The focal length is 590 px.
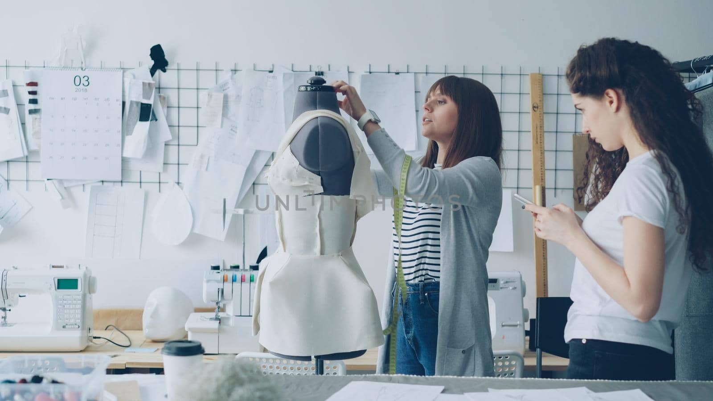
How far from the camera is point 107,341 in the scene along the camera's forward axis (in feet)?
8.52

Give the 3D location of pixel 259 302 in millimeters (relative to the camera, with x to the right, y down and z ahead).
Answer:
(-257, 270, 1571)

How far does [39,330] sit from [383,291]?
151 centimetres

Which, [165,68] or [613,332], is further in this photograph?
[165,68]

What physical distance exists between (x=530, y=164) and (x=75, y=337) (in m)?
2.19

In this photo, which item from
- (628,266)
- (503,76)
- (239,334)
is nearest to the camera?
(628,266)

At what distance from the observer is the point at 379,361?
5.67 feet

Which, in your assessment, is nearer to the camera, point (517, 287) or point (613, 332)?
point (613, 332)

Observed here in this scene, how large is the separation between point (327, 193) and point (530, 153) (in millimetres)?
1725

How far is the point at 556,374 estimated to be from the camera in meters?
2.81

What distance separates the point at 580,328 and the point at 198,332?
5.38ft

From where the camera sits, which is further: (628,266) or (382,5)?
(382,5)

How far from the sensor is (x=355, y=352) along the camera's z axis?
1.49 meters

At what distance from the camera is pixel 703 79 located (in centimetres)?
207

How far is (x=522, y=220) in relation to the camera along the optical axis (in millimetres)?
2895

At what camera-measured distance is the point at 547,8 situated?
2.88m

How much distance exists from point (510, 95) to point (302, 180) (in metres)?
1.79

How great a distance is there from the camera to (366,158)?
4.91 ft

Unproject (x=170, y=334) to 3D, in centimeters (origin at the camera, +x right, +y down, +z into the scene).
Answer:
(-80, 57, 254)

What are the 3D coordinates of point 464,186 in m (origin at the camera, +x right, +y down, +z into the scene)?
(0.29, -0.04, 1.58)

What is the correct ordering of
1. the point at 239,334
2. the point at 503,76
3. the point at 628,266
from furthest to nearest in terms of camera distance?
the point at 503,76 > the point at 239,334 > the point at 628,266

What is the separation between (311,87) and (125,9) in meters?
1.73

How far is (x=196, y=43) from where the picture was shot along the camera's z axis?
281 cm
